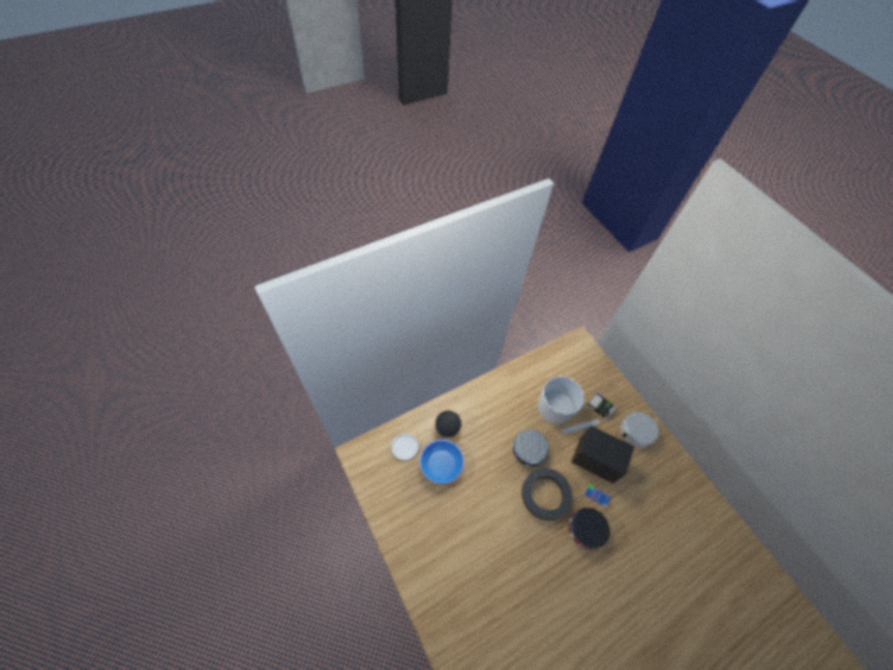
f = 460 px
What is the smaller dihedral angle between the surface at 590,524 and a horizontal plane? Around 0°
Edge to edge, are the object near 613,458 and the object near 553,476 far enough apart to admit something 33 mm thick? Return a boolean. True
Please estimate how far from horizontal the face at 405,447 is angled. Around 0°
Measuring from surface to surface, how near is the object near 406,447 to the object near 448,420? Around 54 mm
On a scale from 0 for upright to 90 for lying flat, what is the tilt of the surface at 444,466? Around 89°
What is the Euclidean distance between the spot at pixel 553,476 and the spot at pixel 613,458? Around 142 mm
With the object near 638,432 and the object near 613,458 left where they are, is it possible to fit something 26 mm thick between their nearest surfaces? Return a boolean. True
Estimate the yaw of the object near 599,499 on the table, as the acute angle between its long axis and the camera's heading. Around 64°
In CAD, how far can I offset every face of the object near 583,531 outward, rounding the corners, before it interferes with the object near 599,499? Around 26 mm
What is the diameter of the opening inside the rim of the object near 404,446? Around 60 mm
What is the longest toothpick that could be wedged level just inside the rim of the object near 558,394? Around 97 mm
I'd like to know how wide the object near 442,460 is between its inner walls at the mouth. Around 98 mm
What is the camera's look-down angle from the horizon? Around 58°
